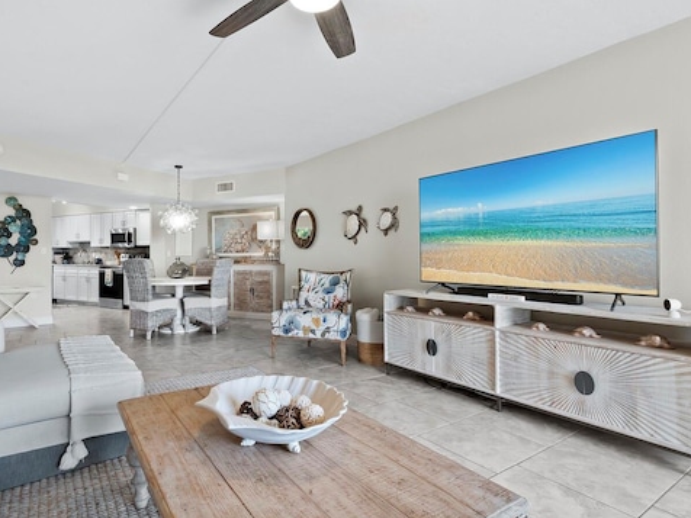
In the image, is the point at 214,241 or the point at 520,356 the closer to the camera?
the point at 520,356

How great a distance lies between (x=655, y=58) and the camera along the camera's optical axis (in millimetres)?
2625

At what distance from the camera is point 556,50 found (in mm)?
2790

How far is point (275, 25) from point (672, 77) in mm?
2328

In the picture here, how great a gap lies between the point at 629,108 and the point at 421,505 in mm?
2813

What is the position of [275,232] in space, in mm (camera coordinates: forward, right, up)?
(6262, -1132, 415)

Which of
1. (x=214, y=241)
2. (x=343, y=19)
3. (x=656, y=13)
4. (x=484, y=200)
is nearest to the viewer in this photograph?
(x=343, y=19)

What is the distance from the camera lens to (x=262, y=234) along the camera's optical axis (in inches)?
250

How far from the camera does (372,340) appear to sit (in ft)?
13.1

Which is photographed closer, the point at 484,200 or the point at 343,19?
the point at 343,19

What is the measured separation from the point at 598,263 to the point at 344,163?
297 centimetres

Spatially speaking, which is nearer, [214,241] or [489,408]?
[489,408]

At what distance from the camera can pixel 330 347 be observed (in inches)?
185

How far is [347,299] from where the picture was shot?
432cm

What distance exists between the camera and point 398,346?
3533 mm

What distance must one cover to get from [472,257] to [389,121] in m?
1.65

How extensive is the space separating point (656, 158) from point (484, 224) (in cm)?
107

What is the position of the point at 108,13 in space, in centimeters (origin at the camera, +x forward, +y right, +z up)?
(203, -128, 133)

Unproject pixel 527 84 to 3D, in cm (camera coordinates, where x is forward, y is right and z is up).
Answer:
(321, 135, 132)

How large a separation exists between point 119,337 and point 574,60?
543 cm

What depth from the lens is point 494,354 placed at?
2.87 m

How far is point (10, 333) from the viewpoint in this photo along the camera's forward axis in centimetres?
516

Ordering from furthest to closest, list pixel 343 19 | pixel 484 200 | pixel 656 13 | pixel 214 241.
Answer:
pixel 214 241 > pixel 484 200 > pixel 656 13 > pixel 343 19
